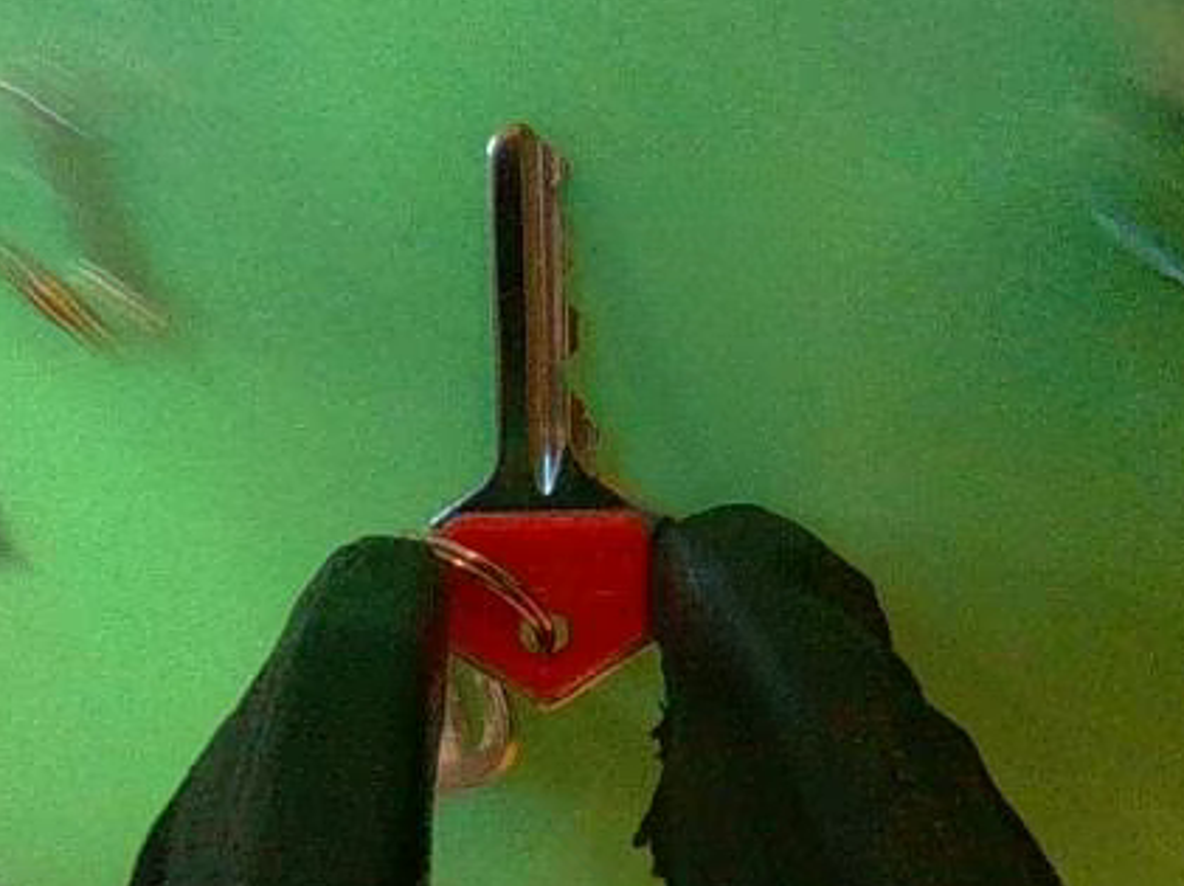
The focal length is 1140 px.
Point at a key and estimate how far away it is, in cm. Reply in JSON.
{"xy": [552, 549], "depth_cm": 10.6}
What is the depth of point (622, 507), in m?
0.106
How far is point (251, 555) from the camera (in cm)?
12.2
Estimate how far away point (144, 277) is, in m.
0.114
